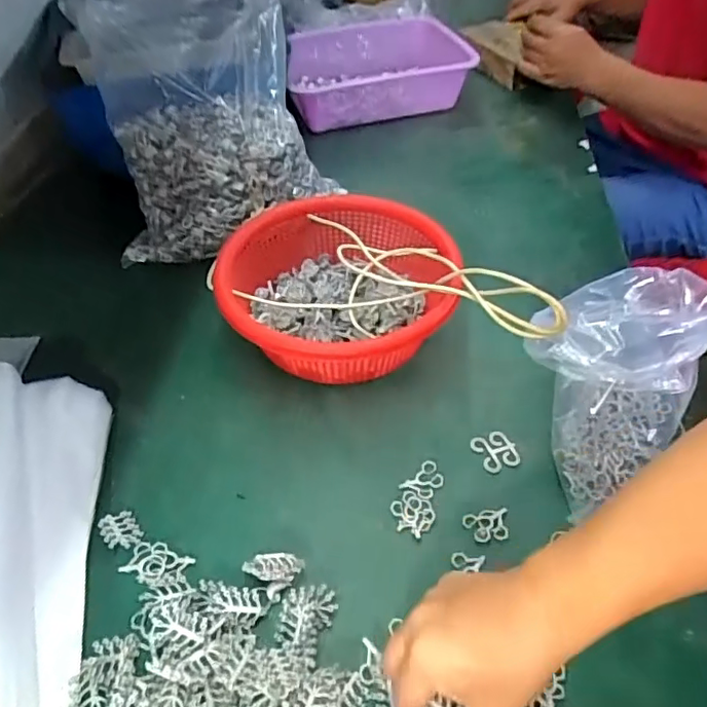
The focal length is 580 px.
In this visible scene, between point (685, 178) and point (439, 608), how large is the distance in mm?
818

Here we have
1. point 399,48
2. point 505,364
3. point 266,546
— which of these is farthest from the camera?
point 399,48

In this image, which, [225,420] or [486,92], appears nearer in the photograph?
[225,420]

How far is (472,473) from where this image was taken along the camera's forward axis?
48.7 cm

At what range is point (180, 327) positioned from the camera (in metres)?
0.627

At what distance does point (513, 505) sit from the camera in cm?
46.3

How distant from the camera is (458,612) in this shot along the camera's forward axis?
32.4 centimetres

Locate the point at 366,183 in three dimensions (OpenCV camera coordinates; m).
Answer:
(0.017, -0.224, 0.768)

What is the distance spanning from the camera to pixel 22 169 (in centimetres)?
74.8

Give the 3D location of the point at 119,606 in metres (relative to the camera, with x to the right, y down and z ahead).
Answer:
(-0.169, 0.183, 0.420)

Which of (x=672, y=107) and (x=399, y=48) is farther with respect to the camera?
(x=399, y=48)

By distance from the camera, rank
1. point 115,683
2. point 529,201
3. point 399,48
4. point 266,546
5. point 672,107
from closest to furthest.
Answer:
point 115,683
point 266,546
point 529,201
point 672,107
point 399,48

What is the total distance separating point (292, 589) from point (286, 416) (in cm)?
16.2

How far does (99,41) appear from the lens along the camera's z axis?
58.1 cm

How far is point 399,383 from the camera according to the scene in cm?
56.3

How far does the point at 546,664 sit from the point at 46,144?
2.599 ft

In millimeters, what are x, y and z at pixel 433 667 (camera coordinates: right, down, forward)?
(43, 169, 313)

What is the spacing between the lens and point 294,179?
0.669 meters

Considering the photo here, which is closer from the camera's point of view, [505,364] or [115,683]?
[115,683]

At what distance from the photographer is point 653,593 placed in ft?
0.998

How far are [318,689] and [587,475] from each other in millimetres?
263

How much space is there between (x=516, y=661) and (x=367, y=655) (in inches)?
4.52

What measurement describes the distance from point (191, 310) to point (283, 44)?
1.318 feet
